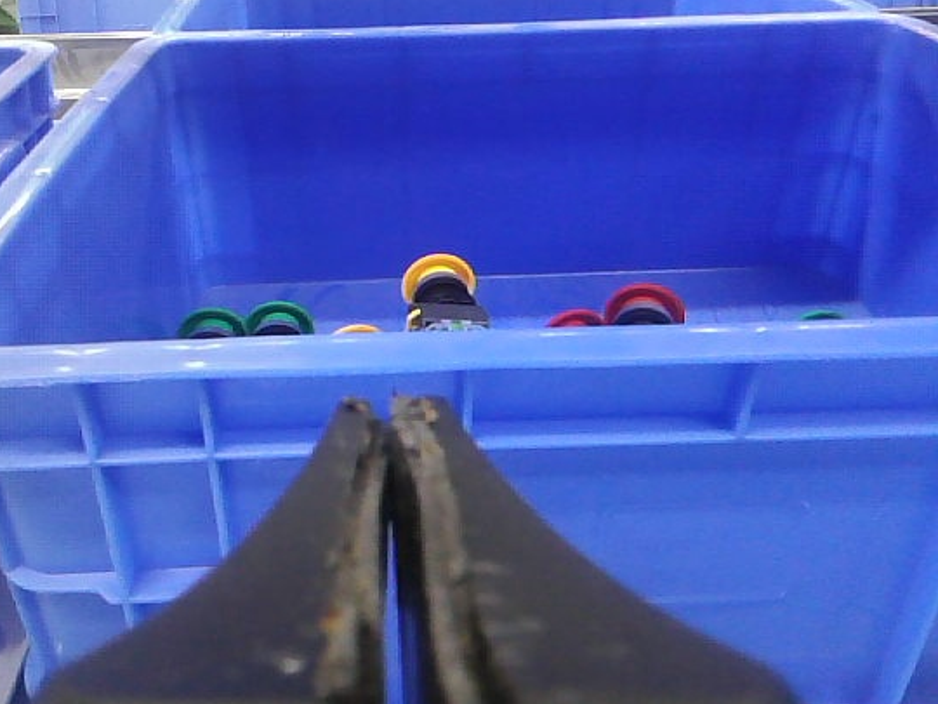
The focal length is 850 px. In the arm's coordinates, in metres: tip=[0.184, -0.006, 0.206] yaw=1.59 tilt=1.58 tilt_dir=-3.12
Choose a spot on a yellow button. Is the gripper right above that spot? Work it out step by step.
Yellow button: at (436, 278)
Going straight down, the gripper lands at: (380, 648)
Offset right in the picture ≈ 0.032 m
Offset up in the picture ≈ 0.304 m
Picture right, in the arm's axes = (cos(yaw), sin(yaw)) = (cos(1.59), sin(1.59)) = (-0.019, 1.000)
Picture up, in the arm's axes = (-sin(yaw), cos(yaw)) = (-1.000, -0.019)
Move = offset right × picture right + offset up × picture up = 0.032 × (-0.019, 1.000) + 0.304 × (-1.000, -0.019) = (-0.305, 0.026) m
New position = tip + move = (0.184, -0.006) + (-0.305, 0.026) = (-0.121, 0.020) m
Distance to move = √((-0.305)² + 0.026²) = 0.306 m
Lined up (within 0.02 m)? 0.306 ≥ 0.02, so no
